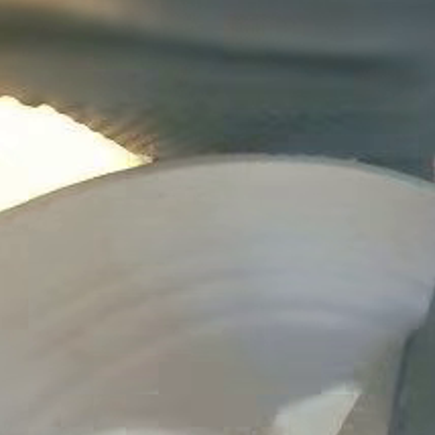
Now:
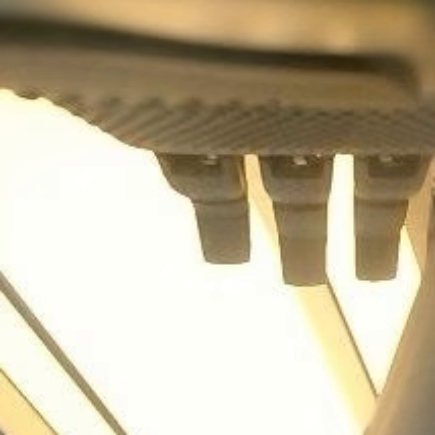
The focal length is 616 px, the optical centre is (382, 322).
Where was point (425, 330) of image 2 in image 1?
moved
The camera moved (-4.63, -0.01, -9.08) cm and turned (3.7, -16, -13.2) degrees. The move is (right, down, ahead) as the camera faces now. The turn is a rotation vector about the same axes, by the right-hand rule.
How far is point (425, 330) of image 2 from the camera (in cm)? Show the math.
Same point in image 1: it moved, so can't triangulate
Estimated depth ~ 6.6 cm
